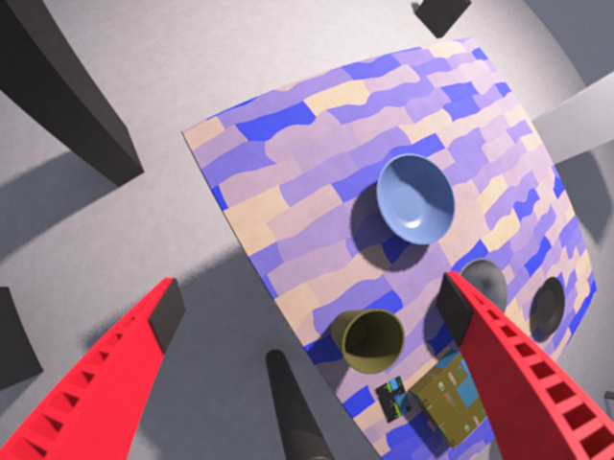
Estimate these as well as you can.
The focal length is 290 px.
Align with the cup at (368, 338): left or right?
A. left
B. right
B
Align with pixel (385, 237): left or right?
A. right
B. left
A
Are my finger tips less than 7 inches off from pixel (302, 338)?
A. Yes
B. No
B
My camera shows the cup at (368, 338); should I move up or down in this frame to point straight at it?
A. down
B. up
A
What advance is still needed to bring the fingertips level with the cup at (368, 338)?
A. 17.7 inches
B. 9.8 inches
B
How far away along the pointing direction is pixel (385, 237) from the gripper fingertips?
A. 14.4 inches
B. 45.7 inches
C. 81.3 inches
D. 25.7 inches
A
